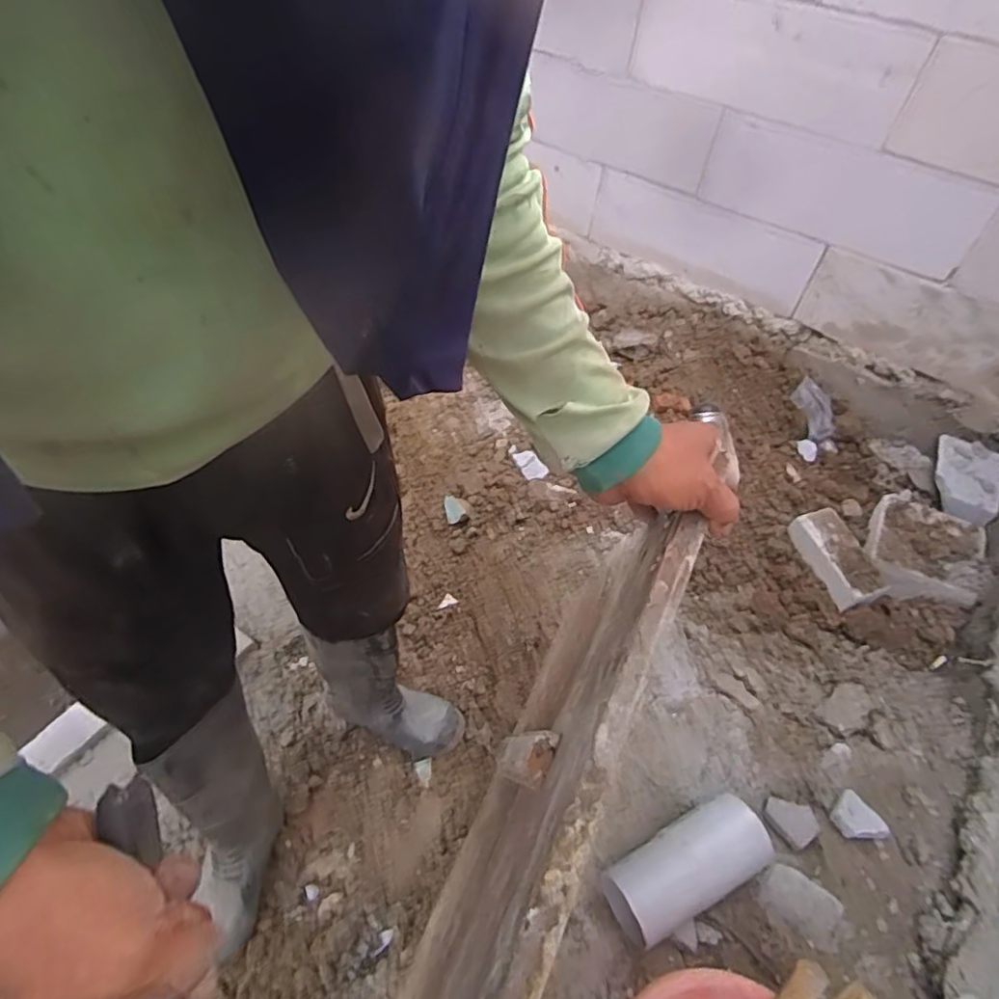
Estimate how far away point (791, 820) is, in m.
0.854
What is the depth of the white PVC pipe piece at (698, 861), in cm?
76.1
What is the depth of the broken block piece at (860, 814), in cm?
85.8
